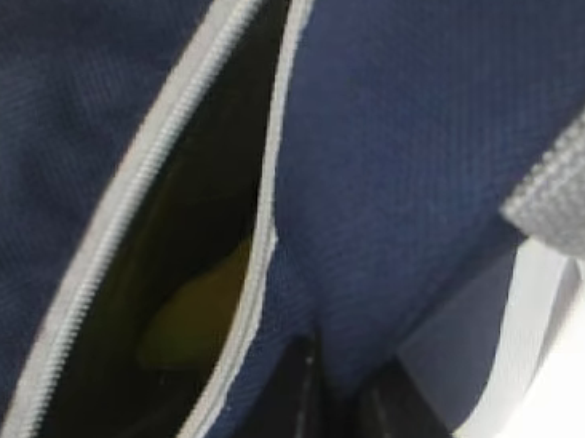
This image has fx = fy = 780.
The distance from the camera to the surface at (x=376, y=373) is 102 millimetres.
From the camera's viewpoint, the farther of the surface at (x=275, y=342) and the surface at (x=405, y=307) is the surface at (x=275, y=342).
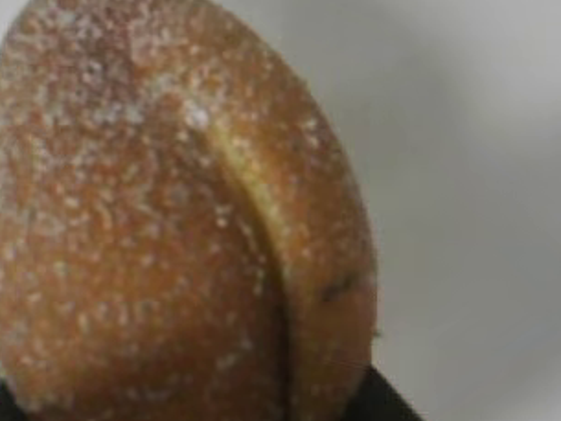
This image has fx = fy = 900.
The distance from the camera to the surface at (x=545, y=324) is 207 millimetres.
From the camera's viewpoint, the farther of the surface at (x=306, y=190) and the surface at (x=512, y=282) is the surface at (x=512, y=282).
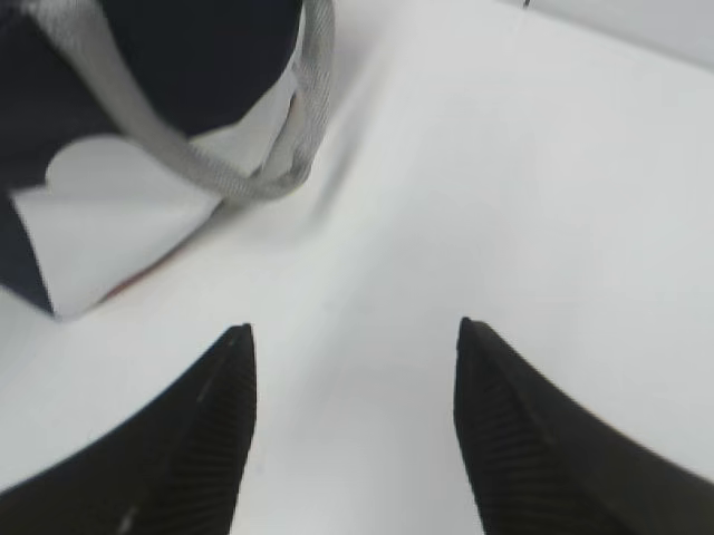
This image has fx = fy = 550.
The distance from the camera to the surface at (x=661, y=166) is 418 millimetres.
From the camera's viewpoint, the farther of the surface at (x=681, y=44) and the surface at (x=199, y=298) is the surface at (x=681, y=44).
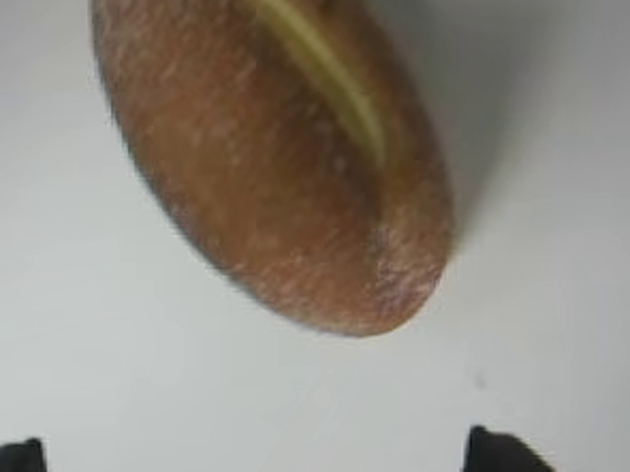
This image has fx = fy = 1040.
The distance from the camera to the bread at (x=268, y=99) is 209 millimetres.
